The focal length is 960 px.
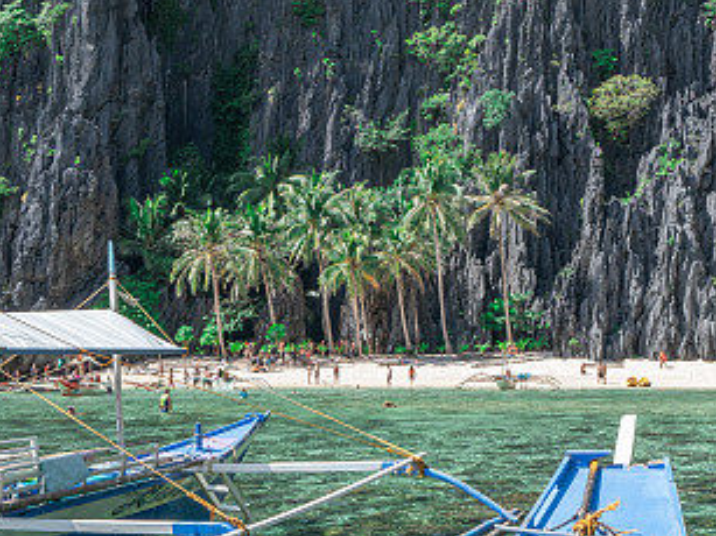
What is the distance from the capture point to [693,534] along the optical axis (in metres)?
18.8

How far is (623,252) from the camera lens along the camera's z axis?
240ft

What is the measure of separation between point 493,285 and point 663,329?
50.1 feet

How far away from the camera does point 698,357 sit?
67.8 metres

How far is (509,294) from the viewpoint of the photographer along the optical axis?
76.7 meters

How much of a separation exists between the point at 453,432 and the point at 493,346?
3844 centimetres

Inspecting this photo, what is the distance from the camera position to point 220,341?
80.5 meters

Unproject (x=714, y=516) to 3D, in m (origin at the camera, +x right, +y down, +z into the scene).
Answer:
(8.12, 5.62, 20.59)

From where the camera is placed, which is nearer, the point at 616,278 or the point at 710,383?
the point at 710,383

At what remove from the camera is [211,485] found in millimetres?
21519

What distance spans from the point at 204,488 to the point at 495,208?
198 ft

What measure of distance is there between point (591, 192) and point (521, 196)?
6.27 m

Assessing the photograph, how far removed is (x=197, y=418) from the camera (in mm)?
52782

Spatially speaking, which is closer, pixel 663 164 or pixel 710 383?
pixel 710 383

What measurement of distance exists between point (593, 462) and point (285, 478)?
14.8 m

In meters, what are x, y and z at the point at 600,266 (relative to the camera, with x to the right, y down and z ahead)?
(18.90, -0.07, 73.45)

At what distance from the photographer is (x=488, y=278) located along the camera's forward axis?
78919 millimetres

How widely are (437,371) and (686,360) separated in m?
18.4

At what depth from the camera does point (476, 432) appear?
3886 cm

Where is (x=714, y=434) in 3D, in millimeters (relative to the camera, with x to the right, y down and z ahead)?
(14003, 6482, 35863)
